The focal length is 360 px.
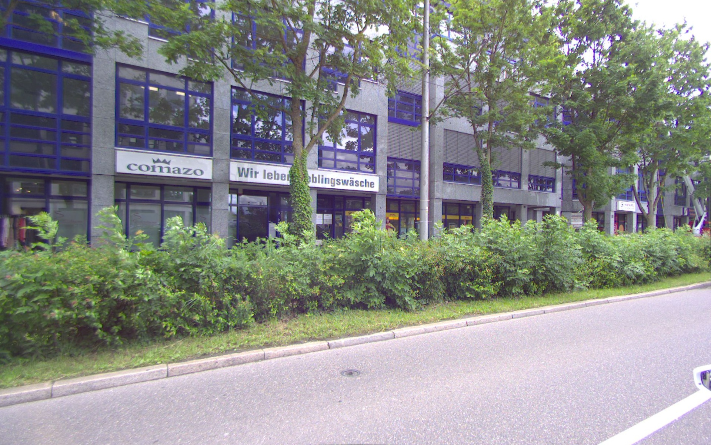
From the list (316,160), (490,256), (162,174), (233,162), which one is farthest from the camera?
(316,160)

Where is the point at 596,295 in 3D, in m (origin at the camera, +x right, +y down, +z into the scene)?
(5.42, 1.54, 8.31)

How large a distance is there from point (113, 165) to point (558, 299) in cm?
1368

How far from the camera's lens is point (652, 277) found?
11.3 m

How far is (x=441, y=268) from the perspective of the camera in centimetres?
689

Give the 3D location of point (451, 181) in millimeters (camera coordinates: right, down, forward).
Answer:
(5261, -2361, 20437)

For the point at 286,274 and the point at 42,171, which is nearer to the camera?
the point at 286,274

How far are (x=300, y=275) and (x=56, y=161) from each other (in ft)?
37.6

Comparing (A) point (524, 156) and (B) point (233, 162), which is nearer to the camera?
(B) point (233, 162)

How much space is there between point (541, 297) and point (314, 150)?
11140 mm

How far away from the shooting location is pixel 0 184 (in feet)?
42.1

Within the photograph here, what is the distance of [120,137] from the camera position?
1256cm

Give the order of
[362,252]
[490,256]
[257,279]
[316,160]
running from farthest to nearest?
[316,160]
[490,256]
[362,252]
[257,279]

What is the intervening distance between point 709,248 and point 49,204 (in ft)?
81.4

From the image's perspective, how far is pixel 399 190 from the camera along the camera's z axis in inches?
764

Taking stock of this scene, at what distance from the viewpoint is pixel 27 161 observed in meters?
11.7

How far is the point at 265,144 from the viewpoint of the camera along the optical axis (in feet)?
49.6

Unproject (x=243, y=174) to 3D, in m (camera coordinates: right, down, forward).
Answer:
(-4.50, -1.92, 14.32)

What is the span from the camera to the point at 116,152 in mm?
12212

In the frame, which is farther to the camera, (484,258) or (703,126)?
(703,126)

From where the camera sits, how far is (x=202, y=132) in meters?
13.9

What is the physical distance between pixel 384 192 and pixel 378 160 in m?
1.73

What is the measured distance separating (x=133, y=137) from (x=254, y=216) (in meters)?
6.08
